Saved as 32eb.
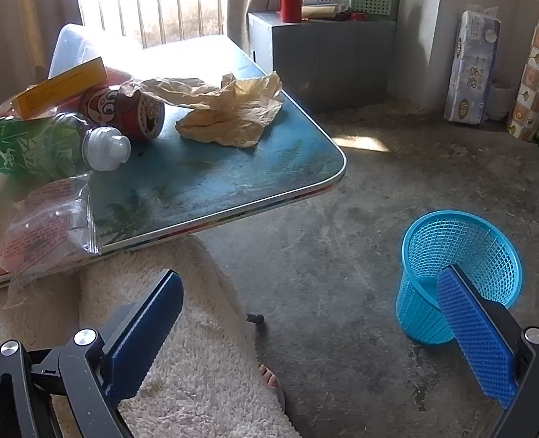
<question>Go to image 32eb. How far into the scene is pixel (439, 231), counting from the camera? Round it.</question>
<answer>Roughly 60 centimeters</answer>
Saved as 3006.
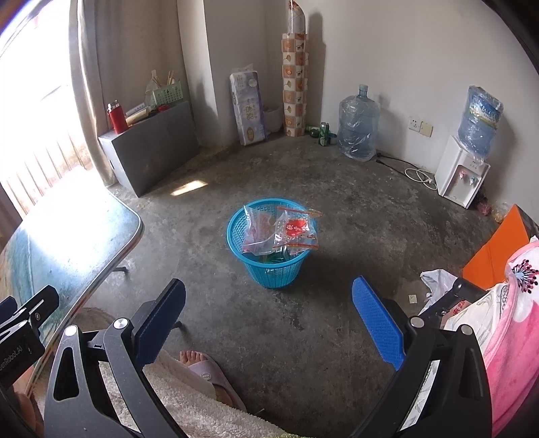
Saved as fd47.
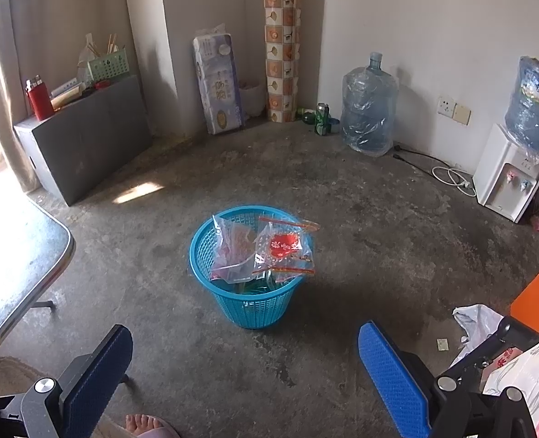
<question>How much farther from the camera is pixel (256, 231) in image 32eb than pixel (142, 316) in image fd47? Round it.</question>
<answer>20 centimeters</answer>
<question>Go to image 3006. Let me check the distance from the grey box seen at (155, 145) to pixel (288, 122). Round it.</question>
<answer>Roughly 94 centimeters</answer>
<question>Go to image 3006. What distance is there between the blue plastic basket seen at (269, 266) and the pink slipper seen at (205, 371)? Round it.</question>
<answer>Roughly 36 centimeters</answer>
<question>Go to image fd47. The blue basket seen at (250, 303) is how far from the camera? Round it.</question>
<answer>Roughly 51 centimeters</answer>
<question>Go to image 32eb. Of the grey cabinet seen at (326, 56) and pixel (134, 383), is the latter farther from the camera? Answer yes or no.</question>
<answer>No</answer>
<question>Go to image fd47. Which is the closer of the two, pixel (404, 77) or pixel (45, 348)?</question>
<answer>Pixel (45, 348)</answer>
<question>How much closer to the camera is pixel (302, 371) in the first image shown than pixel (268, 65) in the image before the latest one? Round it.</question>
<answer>69 centimeters</answer>
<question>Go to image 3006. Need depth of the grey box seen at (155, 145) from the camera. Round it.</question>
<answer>Roughly 103 centimeters</answer>
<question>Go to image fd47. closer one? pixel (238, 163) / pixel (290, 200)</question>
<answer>Pixel (290, 200)</answer>
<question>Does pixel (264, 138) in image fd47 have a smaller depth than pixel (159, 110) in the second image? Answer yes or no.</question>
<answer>No</answer>
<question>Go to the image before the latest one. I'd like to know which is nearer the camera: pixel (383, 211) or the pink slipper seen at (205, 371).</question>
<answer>The pink slipper seen at (205, 371)</answer>
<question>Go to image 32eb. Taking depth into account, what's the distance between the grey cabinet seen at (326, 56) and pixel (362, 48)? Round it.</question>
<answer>Roughly 17 centimeters</answer>
